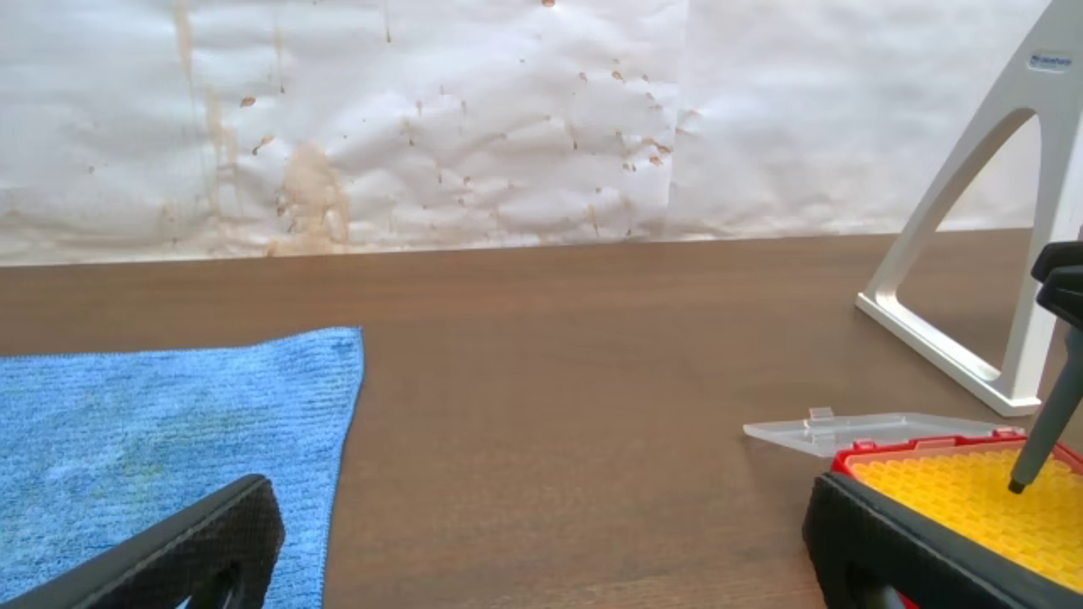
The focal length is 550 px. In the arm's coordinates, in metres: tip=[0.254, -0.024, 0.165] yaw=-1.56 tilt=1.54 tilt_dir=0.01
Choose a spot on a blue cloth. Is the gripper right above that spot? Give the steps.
Blue cloth: at (137, 428)
Going straight down, the gripper lands: below the image
Error right in the image: about -0.259 m
Error up in the image: about 0.186 m
Image right, in the arm's axes = (cos(yaw), sin(yaw)) = (cos(-1.56), sin(-1.56)) = (0.011, -1.000)
Image up, in the arm's axes = (-sin(yaw), cos(yaw)) = (1.000, 0.011)
Move = error right * image right + error up * image up = -0.259 * (0.011, -1.000) + 0.186 * (1.000, 0.011) = (0.183, 0.261) m
Target = tip + move = (0.254, -0.024) + (0.183, 0.261) = (0.437, 0.237) m
Length of the move = sqrt(0.183^2 + 0.261^2) = 0.319 m
Lined up (within 0.02 m)? 0.319 >= 0.02, so no
